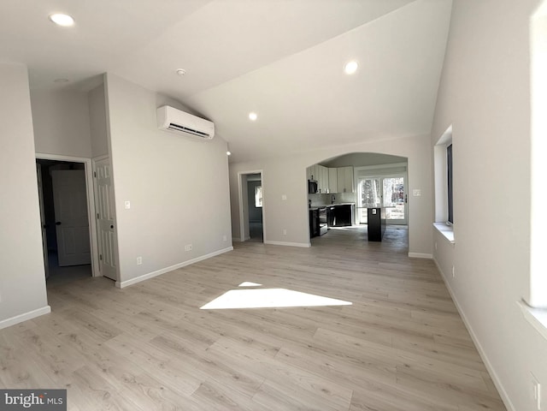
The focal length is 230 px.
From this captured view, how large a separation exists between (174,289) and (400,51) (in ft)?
14.6

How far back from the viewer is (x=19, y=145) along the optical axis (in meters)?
2.64

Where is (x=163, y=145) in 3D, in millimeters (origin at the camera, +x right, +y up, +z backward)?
(-2004, 1099, -4195)

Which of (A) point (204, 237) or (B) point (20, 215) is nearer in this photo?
(B) point (20, 215)

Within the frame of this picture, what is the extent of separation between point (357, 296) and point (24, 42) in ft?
15.4

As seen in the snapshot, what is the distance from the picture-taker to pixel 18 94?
2645 mm

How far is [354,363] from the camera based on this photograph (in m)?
1.77

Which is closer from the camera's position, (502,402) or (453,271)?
(502,402)

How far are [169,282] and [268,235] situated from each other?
326cm

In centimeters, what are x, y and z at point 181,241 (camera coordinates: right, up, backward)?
(-180, -71, -450)

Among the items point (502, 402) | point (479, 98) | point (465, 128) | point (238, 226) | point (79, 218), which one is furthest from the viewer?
point (238, 226)

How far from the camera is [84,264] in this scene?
16.1 ft

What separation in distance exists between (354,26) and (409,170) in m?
3.02

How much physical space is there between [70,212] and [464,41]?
6726 millimetres

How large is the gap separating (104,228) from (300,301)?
3481 mm

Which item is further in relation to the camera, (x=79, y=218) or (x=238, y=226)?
(x=238, y=226)

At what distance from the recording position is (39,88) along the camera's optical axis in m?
3.45

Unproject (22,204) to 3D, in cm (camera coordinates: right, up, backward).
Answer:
(-290, 1, -265)

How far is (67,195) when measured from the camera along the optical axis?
4.75 meters

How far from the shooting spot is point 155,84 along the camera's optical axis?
12.5 feet

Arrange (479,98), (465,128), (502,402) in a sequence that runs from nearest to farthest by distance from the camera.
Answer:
1. (502,402)
2. (479,98)
3. (465,128)

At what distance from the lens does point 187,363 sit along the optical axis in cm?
184

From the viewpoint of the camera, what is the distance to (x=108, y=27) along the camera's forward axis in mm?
2393
